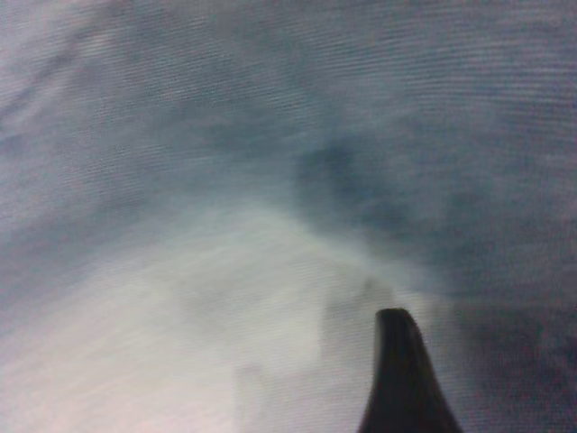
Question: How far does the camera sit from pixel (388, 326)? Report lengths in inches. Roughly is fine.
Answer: I'd estimate 5 inches.

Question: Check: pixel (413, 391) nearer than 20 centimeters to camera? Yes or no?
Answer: Yes

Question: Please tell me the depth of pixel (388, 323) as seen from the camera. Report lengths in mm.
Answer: Somewhere near 116 millimeters.

